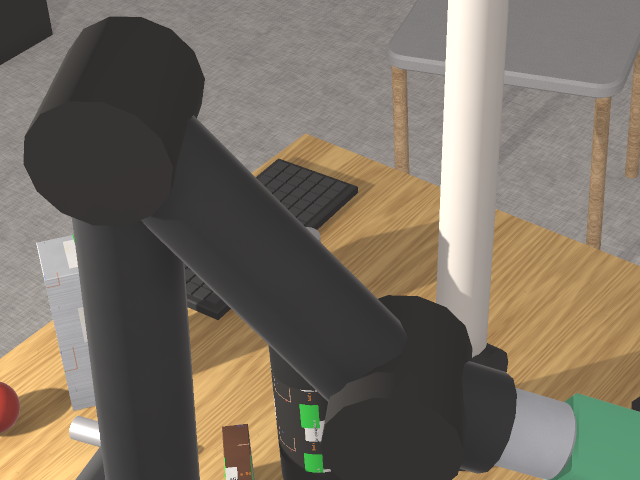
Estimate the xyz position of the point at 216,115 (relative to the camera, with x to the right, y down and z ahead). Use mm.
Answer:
(-239, -287, 3453)

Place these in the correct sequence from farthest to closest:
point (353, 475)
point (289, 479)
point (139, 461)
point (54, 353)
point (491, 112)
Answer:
1. point (54, 353)
2. point (289, 479)
3. point (491, 112)
4. point (139, 461)
5. point (353, 475)

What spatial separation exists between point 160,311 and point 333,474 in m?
0.579

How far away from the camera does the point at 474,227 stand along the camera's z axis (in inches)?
55.64

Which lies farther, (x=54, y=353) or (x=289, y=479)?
(x=54, y=353)

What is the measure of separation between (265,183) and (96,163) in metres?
1.081

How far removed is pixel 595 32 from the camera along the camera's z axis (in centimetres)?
275.1

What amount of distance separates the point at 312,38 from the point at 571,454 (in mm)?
2778

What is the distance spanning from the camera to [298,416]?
1.488 meters

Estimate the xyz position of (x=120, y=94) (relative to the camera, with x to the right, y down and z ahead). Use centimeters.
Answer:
(-11.8, -8.6, 88.6)

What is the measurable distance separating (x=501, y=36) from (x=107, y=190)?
51.3 centimetres

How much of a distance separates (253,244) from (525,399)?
0.222 m

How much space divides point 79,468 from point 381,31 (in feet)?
7.468

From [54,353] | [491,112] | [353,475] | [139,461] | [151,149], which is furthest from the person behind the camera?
[54,353]

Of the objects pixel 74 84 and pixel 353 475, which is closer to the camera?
pixel 74 84

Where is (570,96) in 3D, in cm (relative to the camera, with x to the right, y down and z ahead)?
(57.4, -32.9, 343.1)

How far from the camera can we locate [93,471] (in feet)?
5.157

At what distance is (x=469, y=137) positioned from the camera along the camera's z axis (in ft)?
4.455

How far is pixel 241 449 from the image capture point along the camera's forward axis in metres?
1.520

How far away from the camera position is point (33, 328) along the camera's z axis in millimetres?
2889

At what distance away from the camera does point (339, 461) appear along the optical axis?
977 millimetres

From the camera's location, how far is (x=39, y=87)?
11.802ft
